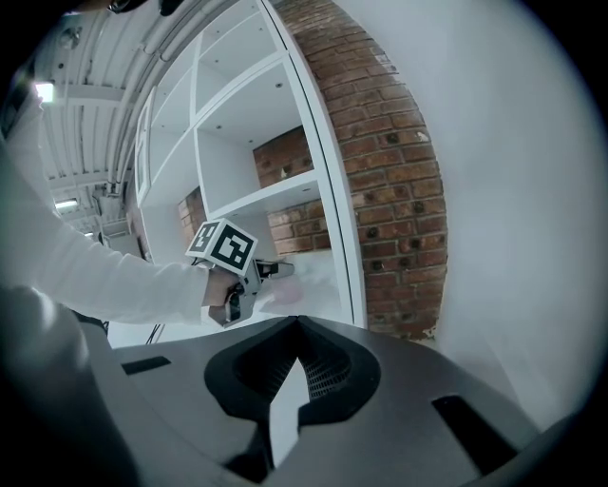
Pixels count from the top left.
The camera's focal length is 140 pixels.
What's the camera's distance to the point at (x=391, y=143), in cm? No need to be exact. Close to 36 centimeters.
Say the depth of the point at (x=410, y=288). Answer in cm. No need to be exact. About 45 centimeters.
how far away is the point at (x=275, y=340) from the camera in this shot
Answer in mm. The point at (x=275, y=340) sits about 76 millimeters away.
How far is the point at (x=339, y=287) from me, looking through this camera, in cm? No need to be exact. I'd estimate 22 centimeters.
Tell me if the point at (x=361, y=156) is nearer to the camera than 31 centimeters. no
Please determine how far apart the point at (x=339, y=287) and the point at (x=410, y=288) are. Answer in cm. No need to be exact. ~42 centimeters
